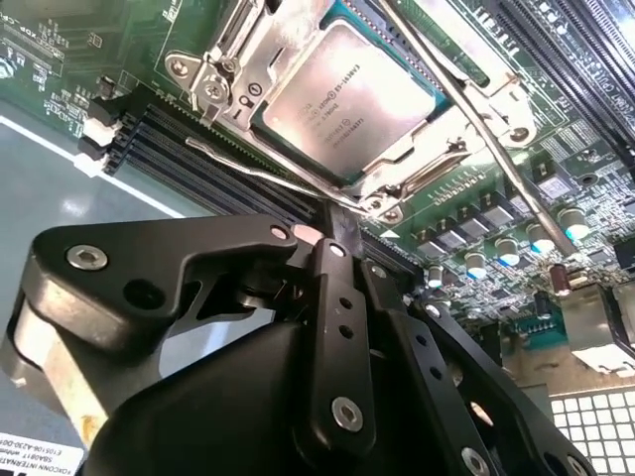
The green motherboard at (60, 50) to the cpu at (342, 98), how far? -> 9.6 centimeters.
